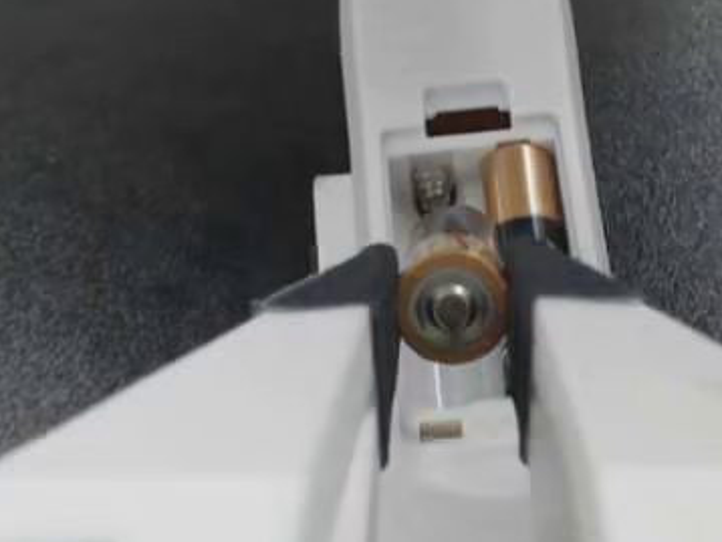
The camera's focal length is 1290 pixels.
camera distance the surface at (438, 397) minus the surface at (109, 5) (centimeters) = -8.6
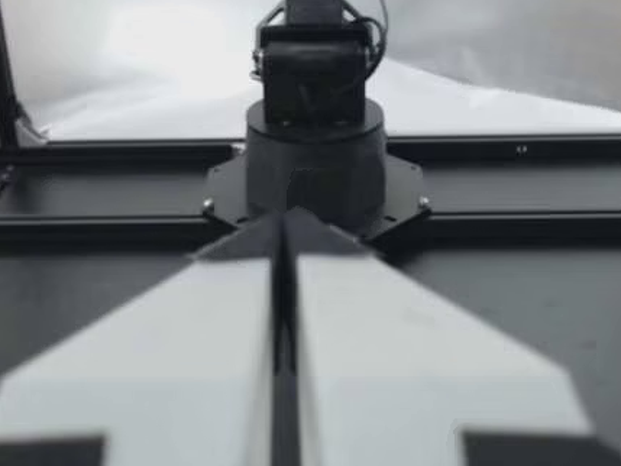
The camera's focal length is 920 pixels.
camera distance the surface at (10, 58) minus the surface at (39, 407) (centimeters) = 97.7
